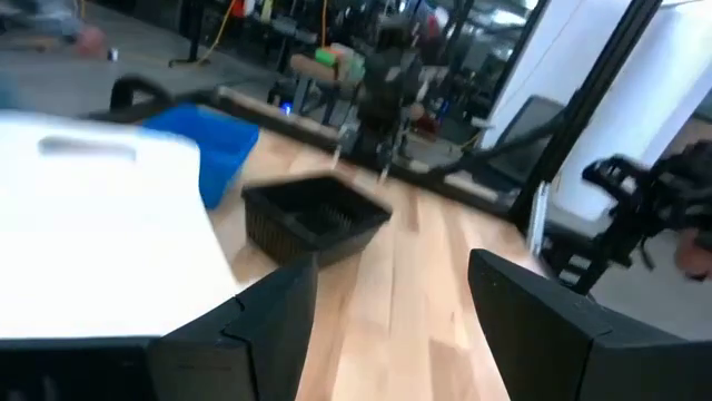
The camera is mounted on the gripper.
Distance from the fingertips to the black baskets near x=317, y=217: 38.8 centimetres.
